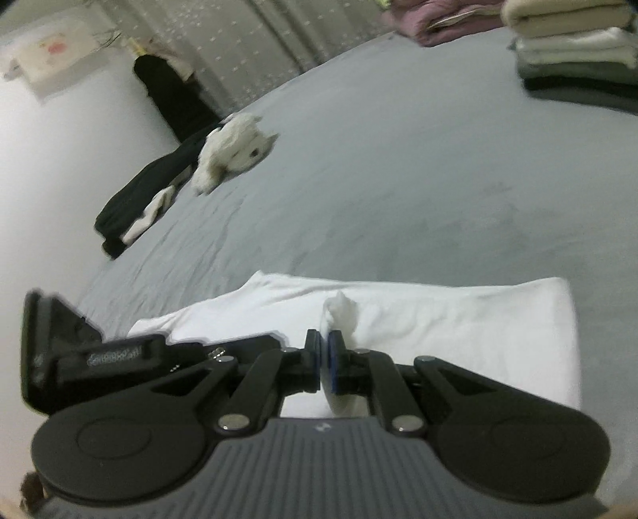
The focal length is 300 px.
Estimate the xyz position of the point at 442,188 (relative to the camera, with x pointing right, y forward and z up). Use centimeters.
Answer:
(12.0, 27.2, 7.5)

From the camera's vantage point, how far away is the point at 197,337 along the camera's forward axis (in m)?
0.324

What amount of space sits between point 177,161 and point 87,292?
655mm

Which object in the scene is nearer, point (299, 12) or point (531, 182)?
point (531, 182)

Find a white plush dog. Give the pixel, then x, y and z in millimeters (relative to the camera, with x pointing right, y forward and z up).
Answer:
(233,150), at (-199, 612, 256)

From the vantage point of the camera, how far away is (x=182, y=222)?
2.158 feet

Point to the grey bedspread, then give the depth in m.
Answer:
(398,168), 0.332 m

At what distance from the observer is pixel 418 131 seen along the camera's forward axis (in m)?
0.366

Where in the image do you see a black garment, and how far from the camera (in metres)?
(139, 192), 0.887 metres

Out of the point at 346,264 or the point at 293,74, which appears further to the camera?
the point at 293,74

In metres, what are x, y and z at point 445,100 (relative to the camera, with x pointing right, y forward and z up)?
(0.194, 0.388, 0.258)

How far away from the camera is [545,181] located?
20.4cm

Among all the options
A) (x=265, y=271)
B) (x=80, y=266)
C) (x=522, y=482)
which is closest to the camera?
(x=522, y=482)

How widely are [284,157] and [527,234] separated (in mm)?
475

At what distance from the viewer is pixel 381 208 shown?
0.303 m

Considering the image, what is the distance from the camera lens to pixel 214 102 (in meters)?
2.305

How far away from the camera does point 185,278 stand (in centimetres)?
45.1

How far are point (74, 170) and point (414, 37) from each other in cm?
212.9

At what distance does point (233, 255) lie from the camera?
1.343ft

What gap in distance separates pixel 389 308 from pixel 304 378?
0.451ft
